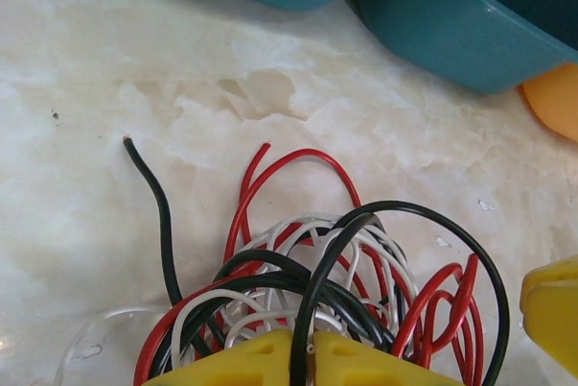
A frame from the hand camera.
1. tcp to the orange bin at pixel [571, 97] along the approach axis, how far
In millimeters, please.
211 millimeters along the approach axis.
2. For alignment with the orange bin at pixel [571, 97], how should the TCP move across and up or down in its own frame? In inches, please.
Move the gripper 7.6 inches right and 1.1 inches up.
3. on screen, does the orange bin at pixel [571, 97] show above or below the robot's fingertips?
The orange bin at pixel [571, 97] appears above the robot's fingertips in the photo.
